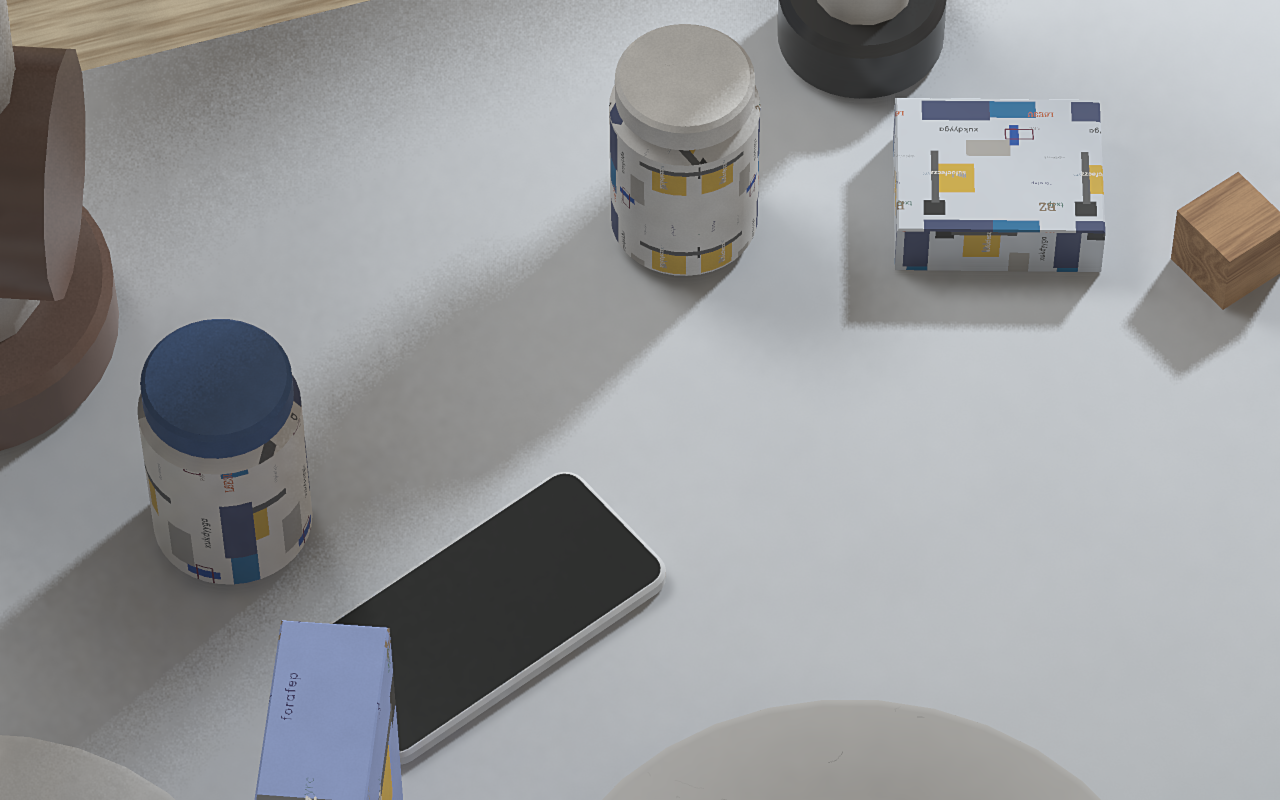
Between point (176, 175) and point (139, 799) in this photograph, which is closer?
point (139, 799)

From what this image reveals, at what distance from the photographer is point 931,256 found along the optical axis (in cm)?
218.9

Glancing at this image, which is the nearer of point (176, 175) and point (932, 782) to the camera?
point (932, 782)

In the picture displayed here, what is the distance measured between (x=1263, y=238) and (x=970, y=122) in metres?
0.135

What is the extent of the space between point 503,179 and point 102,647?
281mm

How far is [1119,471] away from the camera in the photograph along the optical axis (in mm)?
2139

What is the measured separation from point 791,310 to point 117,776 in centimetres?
35.5

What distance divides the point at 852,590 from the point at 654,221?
178 millimetres

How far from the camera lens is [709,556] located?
211.6 centimetres

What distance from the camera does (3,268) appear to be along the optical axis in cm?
205.7

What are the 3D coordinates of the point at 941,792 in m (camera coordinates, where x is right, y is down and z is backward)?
(0.117, 0.152, -2.037)

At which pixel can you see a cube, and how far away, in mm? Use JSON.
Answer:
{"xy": [1228, 240], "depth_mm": 2164}

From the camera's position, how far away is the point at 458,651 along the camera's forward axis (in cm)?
208.0

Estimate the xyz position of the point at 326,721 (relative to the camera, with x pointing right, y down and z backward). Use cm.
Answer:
(-11.2, 11.5, -188.0)

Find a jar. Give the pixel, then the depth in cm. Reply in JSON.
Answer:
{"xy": [684, 150], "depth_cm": 212.7}

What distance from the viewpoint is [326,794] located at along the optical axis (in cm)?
186.2

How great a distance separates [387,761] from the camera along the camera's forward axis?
1.930 m

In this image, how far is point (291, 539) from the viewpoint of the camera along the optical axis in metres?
2.097
